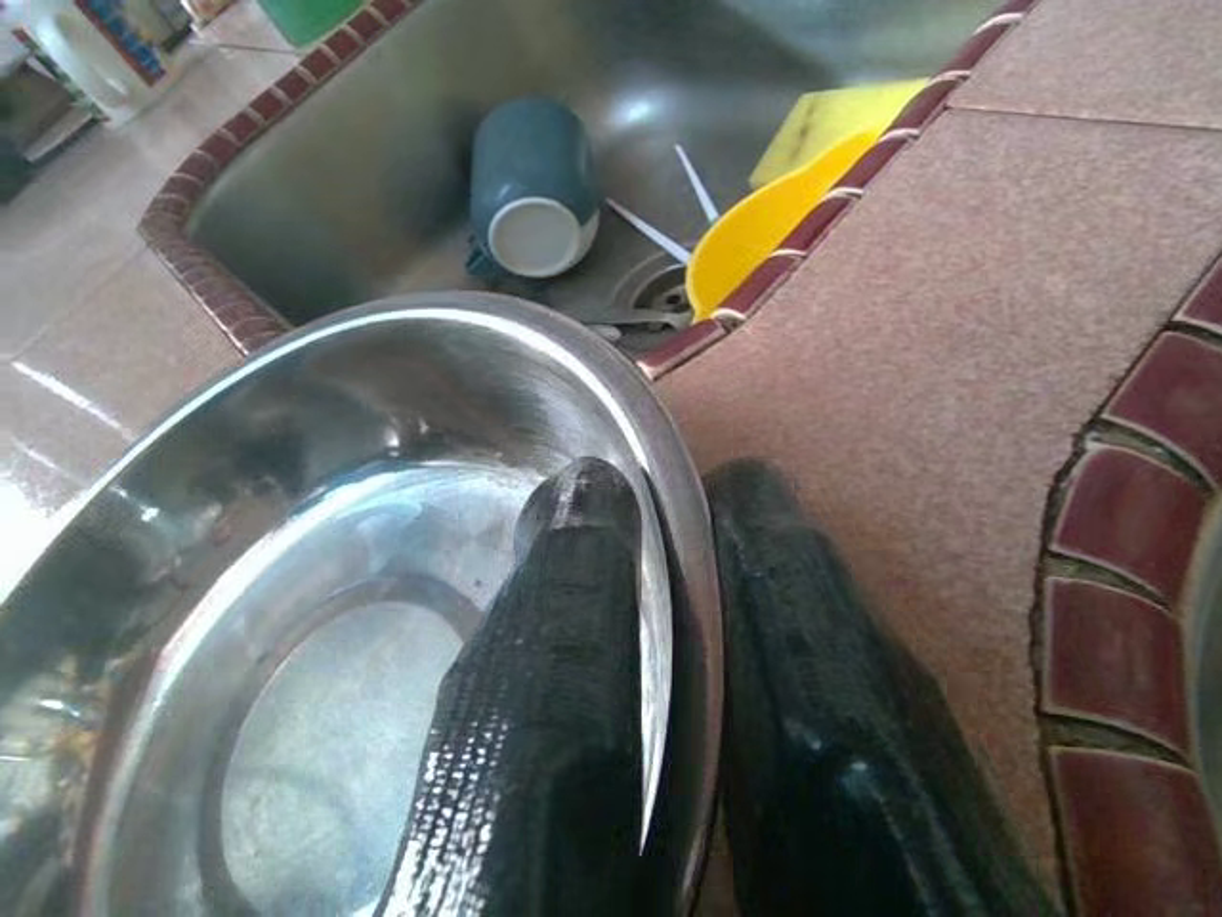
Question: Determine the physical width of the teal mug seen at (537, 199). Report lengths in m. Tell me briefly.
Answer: Probably around 0.075 m.

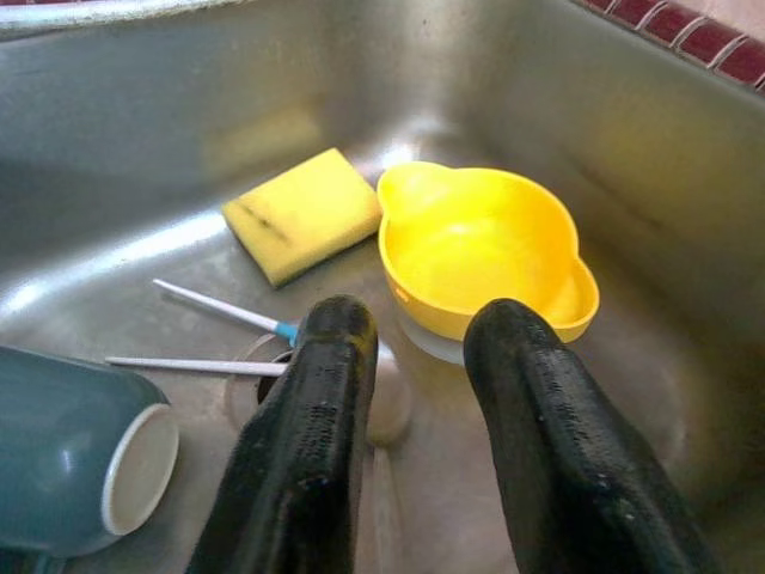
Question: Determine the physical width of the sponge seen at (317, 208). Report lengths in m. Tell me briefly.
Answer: Probably around 0.087 m.

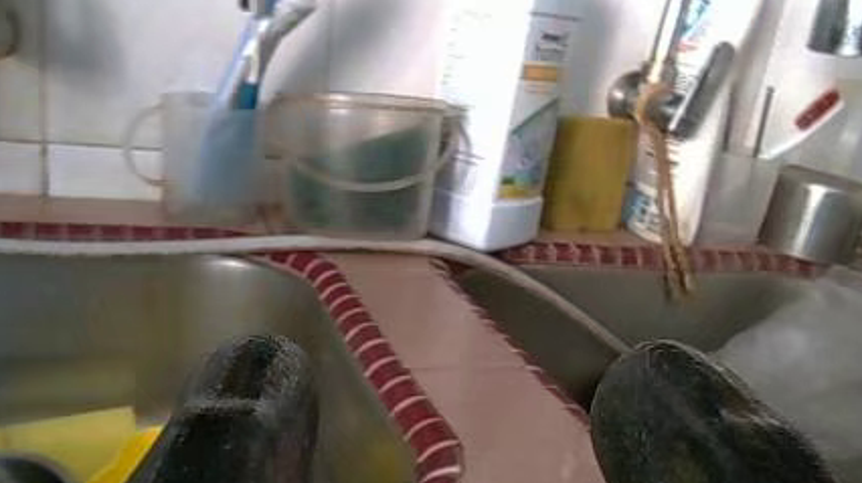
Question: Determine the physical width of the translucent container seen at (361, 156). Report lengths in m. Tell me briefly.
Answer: Probably around 0.099 m.

